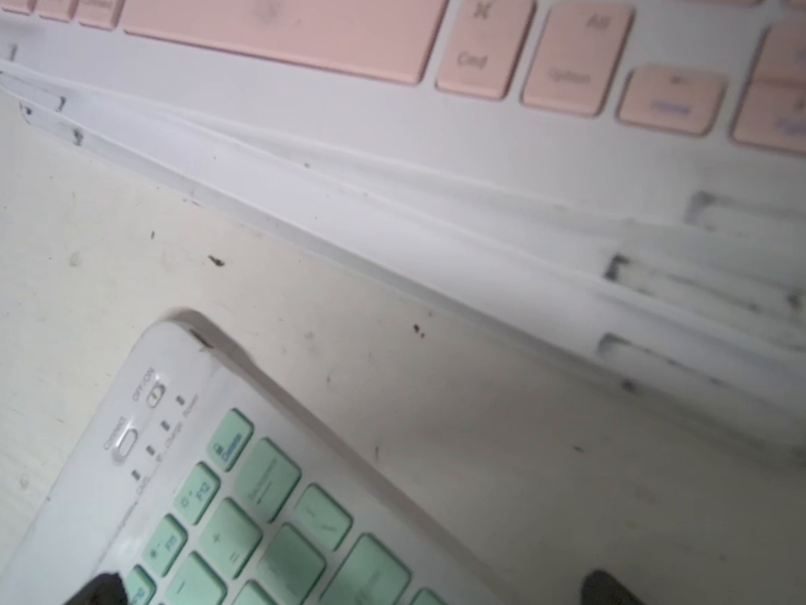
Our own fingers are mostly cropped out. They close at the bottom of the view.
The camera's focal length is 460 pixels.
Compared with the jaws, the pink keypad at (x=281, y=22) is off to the left.
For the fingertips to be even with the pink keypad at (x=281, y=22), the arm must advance 0.06 meters.
